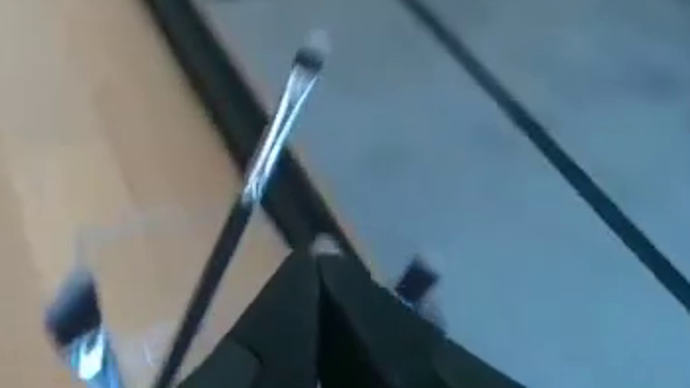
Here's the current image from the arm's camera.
<question>Estimate how far from the lens point (276, 20) is. Tell me briefly.</question>
<answer>Depth: 1741mm.</answer>
<question>Do you think point (604, 75) or point (614, 205) is closer to the camera? Tell me briefly.</question>
<answer>Point (614, 205) is nearer the lens.</answer>
<question>Taking 200mm as the threshold, is point (42, 71) beyond it from the camera?</question>
<answer>yep</answer>
<question>Given 130mm, is point (131, 333) nearer the camera than that?</question>
<answer>nope</answer>
<question>Work out which of point (261, 282) and point (446, 357) is closer to the camera. Tell me briefly.</question>
<answer>Closer: point (446, 357)</answer>
